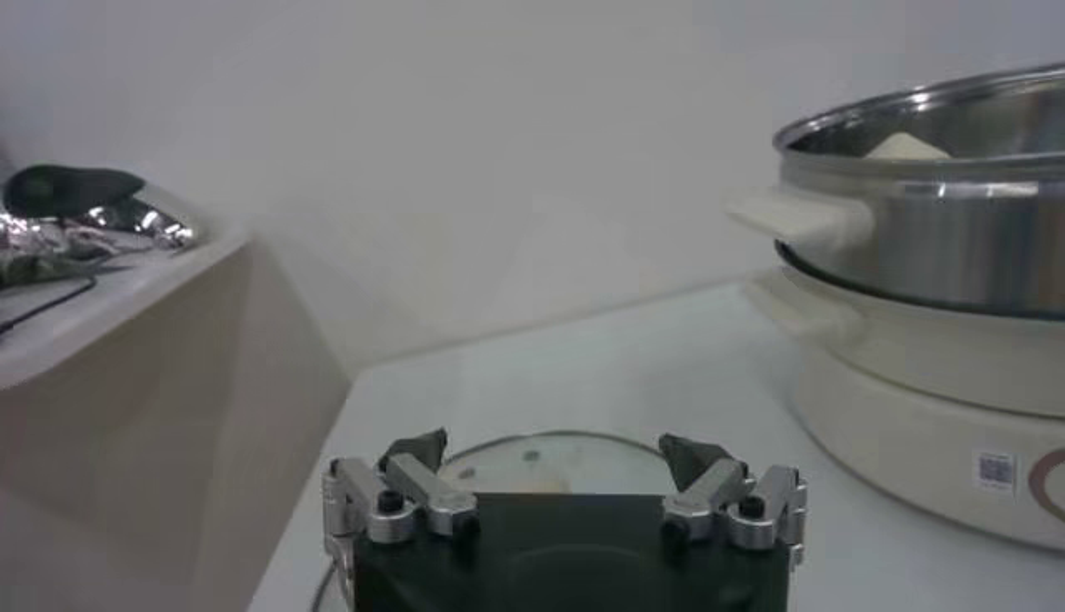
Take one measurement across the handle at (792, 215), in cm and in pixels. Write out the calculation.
True size ≈ 7.9 cm
Edge pixels: (735, 205), (871, 231)
Size in pixels = √((871 - 735)² + (231 - 205)²) = 138 px
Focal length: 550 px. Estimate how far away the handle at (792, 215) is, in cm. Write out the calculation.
Distance from the camera = focal length · true size / size in pixels = 550 · 7.9 / 138 = 31.5 cm
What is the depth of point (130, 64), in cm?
56.5
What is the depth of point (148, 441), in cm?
72.2
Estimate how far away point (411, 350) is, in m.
0.70
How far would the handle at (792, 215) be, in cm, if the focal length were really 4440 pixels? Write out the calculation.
Distance from the camera = focal length · true size / size in pixels = 4440 · 7.9 / 138 = 254.2 cm
